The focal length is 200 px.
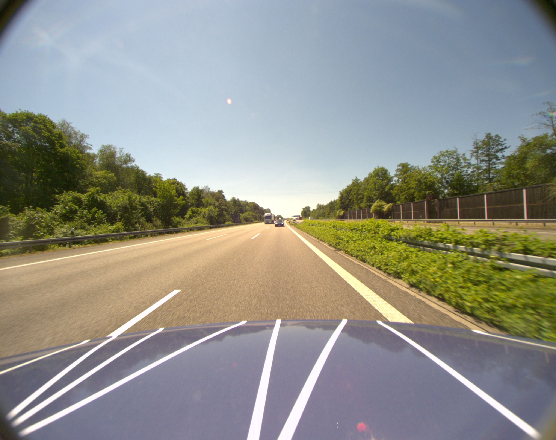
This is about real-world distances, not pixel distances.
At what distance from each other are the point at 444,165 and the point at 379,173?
1885cm

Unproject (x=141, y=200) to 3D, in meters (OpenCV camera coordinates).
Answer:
(-17.79, -2.76, 25.28)

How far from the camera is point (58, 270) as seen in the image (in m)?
7.20

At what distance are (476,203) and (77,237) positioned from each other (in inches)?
1645

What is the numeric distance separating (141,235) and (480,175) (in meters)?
50.9

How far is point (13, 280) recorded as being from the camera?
19.7 ft

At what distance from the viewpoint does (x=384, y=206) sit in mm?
45461

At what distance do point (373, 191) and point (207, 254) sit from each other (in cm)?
5178

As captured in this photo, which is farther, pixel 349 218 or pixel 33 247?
pixel 349 218

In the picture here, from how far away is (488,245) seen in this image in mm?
4153

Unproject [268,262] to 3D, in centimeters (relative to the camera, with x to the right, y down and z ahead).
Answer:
(-42, 155, 759)

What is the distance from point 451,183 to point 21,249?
147 feet

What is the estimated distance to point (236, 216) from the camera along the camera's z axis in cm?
6871

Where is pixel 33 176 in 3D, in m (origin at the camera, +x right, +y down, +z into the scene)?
(-40.17, -7.45, 31.97)

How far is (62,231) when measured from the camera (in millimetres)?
14994

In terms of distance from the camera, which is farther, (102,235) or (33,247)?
(102,235)

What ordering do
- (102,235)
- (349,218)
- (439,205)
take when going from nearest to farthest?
(102,235), (439,205), (349,218)

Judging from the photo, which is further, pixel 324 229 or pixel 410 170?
pixel 410 170

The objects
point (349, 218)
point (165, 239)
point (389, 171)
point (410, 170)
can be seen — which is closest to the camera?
point (165, 239)

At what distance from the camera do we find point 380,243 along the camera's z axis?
7971 millimetres

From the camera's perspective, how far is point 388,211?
44007mm

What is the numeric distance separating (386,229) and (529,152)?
26885 millimetres

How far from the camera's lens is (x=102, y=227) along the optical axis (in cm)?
1667
